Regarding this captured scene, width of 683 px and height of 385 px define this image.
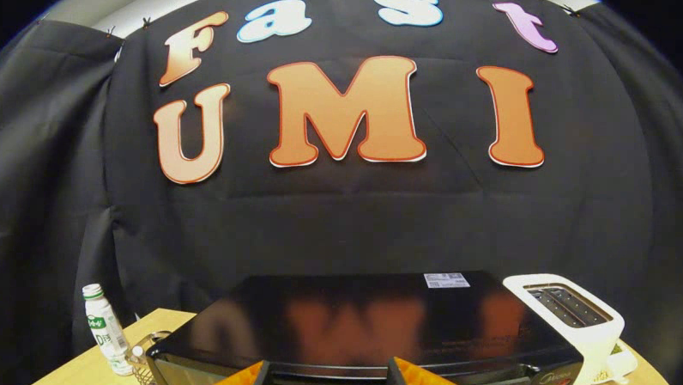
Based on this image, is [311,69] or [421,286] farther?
[311,69]

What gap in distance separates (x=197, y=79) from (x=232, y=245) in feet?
1.807

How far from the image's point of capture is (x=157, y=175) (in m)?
0.683

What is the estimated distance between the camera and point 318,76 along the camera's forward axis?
0.610m

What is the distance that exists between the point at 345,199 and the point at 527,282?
39.7 centimetres

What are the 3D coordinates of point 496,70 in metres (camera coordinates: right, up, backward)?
(0.378, 0.373, -0.559)

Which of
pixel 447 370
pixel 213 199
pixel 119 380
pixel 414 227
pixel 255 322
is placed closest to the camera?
pixel 447 370

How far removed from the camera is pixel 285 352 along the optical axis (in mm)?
152

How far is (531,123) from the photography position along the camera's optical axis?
54.5cm

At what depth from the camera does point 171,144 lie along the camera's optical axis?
67.8cm

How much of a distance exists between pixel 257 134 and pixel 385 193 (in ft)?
1.083

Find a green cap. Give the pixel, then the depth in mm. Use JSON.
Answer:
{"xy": [93, 292], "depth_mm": 271}

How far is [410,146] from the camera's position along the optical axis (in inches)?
22.79

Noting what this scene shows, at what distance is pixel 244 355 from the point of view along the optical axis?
14.7 centimetres

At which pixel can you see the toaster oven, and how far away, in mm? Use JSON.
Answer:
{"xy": [361, 333], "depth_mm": 175}

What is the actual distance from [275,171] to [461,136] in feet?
1.367

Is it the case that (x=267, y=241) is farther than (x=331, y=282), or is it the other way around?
(x=267, y=241)

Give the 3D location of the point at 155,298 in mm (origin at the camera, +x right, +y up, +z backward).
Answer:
(-588, -349, -681)

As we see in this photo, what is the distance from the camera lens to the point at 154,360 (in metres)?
0.138
